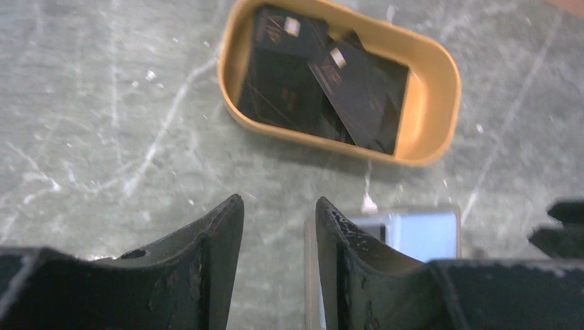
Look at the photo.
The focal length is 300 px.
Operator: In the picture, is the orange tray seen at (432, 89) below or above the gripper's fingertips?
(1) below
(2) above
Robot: 2
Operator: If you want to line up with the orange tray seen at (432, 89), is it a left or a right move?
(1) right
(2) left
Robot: 1
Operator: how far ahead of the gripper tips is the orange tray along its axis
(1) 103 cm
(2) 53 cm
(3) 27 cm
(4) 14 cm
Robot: 4
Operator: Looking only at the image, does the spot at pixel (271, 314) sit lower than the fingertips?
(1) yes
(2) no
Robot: 1
